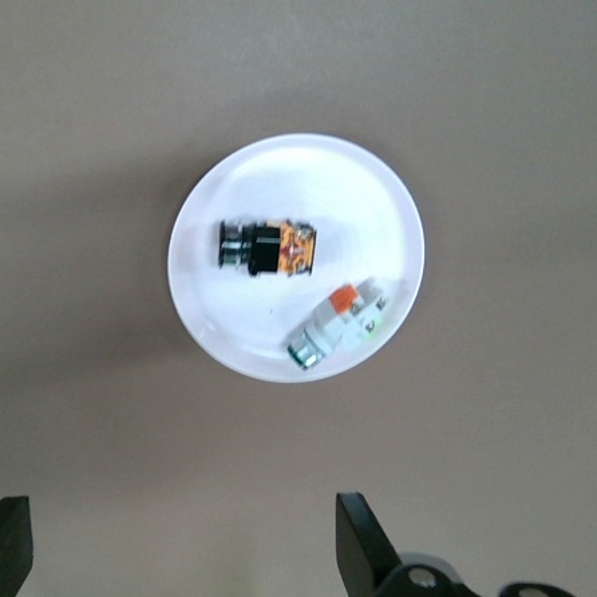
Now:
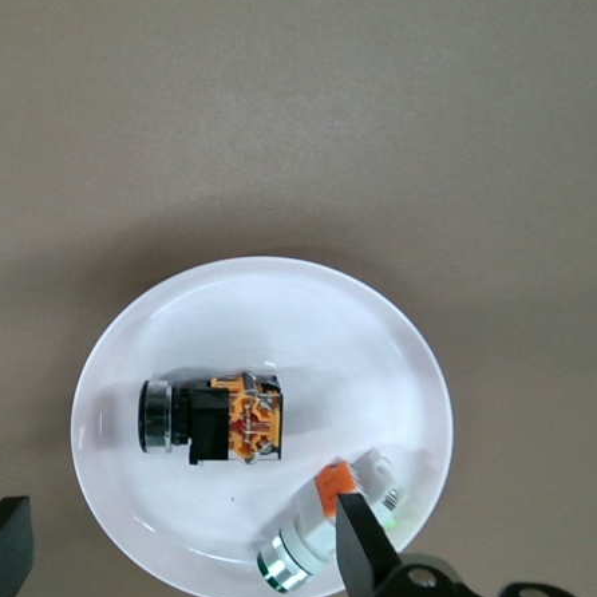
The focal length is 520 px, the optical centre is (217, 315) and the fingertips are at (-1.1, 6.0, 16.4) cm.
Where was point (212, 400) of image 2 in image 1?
[268, 236]
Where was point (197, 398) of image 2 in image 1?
[259, 233]
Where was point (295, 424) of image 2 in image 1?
[319, 258]
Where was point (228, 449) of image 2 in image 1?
[277, 266]
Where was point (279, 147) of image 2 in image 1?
[324, 58]
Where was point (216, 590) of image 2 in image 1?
[258, 371]
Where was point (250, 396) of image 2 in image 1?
[295, 231]
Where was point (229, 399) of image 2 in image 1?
[280, 233]
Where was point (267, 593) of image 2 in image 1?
[293, 372]
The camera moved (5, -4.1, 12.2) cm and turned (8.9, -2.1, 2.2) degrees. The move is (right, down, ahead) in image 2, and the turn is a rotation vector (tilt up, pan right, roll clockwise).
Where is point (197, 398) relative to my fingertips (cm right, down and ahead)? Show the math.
Same point in image 1: (259, 233)
Lens distortion: small
Without the rotation = (259, 233) rotated by (-8.9, 2.1, -2.2) degrees = (276, 312)
Shift in y = 312 - 398 = -86 px
Pixels from centre = 312 - 315 = -3 px
Depth = (focal length * move down - pixels from centre * move ahead) / shift = (520 * (-4.1) - (-3) * 12.2) / (-86) = (-2132 - (-36.6)) / (-86) = -2095.4 / (-86) = 24.4 cm
Right of the camera = (x - centre x) * depth / focal length = (197 - 217) * 24.4 / 520 = -0.9 cm
Down from the camera = (y - centre y) * depth / focal length = (398 - 315) * 24.4 / 520 = 3.9 cm
Offset = (right, down, depth) - fingertips = (-0.9, 3.9, 24.4) - (-1.1, 6.0, 16.4) = (0.2, -2.1, 8.0) cm
Between the fingers? no
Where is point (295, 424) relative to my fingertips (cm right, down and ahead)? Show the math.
Same point in image 1: (319, 258)
Lens distortion: small
Without the rotation = (319, 258) rotated by (-8.9, 2.1, -2.2) degrees = (338, 335)
Shift in y = 335 - 424 = -89 px
Pixels from centre = 335 - 315 = 20 px
Depth = (focal length * move down - pixels from centre * move ahead) / shift = (520 * (-4.1) - 20 * 12.2) / (-89) = (-2132 - 244) / (-89) = -2376 / (-89) = 26.7 cm
Right of the camera = (x - centre x) * depth / focal length = (295 - 217) * 26.7 / 520 = 4.0 cm
Down from the camera = (y - centre y) * depth / focal length = (424 - 315) * 26.7 / 520 = 5.6 cm
Offset = (right, down, depth) - fingertips = (4.0, 5.6, 26.7) - (-1.1, 6.0, 16.4) = (5.1, -0.4, 10.3) cm
Between the fingers? no
